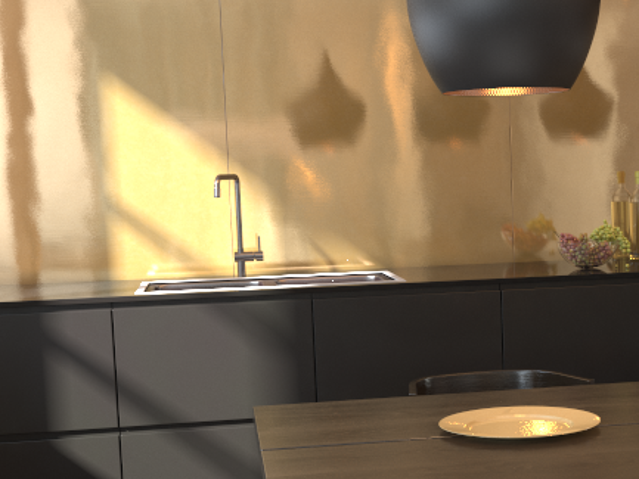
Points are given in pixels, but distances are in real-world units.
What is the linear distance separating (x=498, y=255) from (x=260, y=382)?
1.23 meters

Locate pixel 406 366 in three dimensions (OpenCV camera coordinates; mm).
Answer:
(287, 419, 4298)

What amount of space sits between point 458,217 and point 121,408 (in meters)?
1.53

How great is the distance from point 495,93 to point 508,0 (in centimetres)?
37

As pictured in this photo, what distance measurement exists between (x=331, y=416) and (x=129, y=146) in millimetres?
2084

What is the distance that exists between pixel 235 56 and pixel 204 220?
2.01 feet

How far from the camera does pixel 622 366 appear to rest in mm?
4359

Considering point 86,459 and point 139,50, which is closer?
point 86,459

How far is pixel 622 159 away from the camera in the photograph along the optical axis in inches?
199

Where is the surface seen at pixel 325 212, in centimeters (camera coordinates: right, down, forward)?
(3, -10, 496)

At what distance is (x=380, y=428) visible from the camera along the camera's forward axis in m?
2.91

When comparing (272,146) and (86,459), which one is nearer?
(86,459)

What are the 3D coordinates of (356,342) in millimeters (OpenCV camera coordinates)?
(121, 339, 4282)

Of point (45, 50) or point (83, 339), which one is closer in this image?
point (83, 339)

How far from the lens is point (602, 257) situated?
4497mm

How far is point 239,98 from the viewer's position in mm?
4917

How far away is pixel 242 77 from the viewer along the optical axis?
491 centimetres

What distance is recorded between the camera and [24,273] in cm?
489

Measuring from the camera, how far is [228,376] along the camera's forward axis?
425 cm

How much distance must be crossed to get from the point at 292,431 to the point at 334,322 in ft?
4.45

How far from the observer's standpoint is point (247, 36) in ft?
16.1
